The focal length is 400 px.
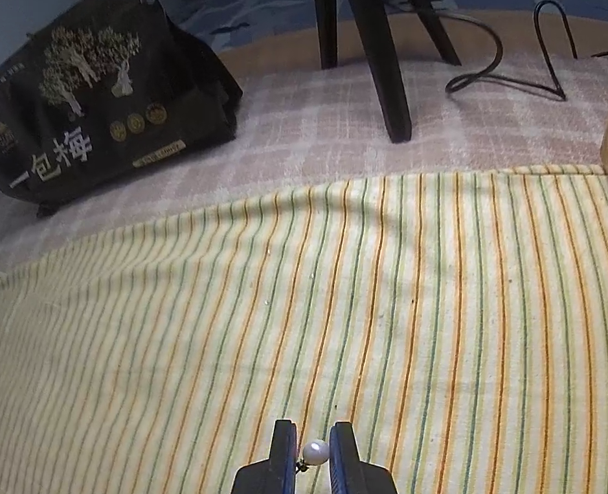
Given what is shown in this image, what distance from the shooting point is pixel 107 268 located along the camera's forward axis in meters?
0.240

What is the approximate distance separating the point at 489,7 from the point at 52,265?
521mm

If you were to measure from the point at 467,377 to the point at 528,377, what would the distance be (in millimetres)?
24

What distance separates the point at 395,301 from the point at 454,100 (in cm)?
16.2

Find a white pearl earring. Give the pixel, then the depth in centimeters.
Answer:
(315,451), 11.4 centimeters

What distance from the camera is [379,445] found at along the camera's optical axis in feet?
0.424

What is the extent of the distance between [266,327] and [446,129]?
0.523 ft

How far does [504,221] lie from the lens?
0.172 meters

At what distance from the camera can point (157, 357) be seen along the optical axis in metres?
0.185

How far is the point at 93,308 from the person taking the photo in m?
0.223

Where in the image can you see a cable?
(499, 48)

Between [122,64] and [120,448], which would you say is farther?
[122,64]

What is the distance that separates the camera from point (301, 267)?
0.188 m

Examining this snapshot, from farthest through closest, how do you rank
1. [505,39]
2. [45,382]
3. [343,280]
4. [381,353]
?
[505,39] → [45,382] → [343,280] → [381,353]

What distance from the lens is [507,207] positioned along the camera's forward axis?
176 millimetres

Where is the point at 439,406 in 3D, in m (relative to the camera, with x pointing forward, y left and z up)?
(0.132, -0.050, -0.057)

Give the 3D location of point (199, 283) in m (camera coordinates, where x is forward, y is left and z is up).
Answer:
(0.203, 0.055, -0.018)

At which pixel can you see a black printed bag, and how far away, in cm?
(95,116), 26.7 cm

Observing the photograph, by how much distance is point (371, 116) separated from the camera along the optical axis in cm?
25.6

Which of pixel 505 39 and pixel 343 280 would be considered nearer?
pixel 343 280
